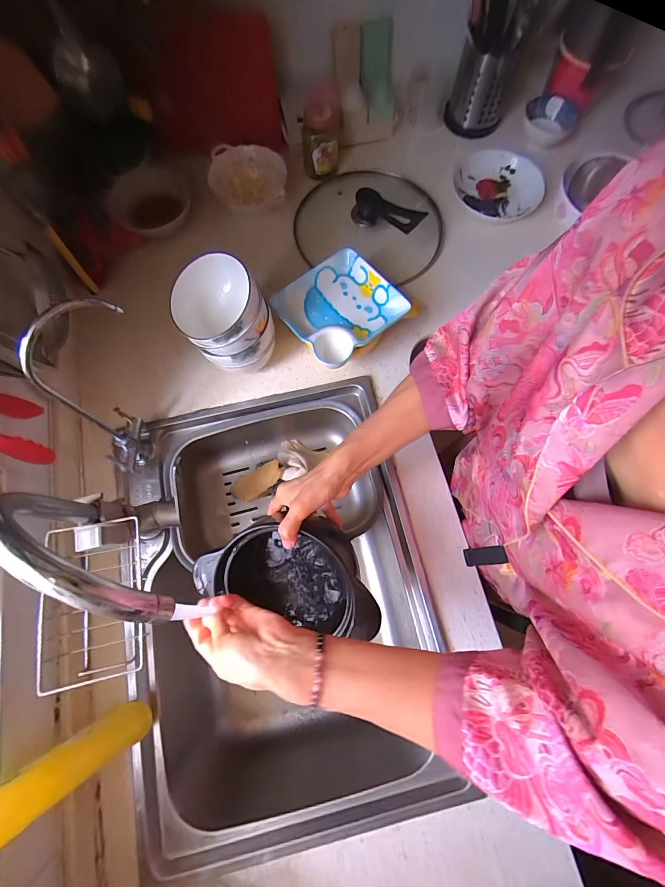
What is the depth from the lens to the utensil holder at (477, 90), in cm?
75.8
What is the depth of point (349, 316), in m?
0.567
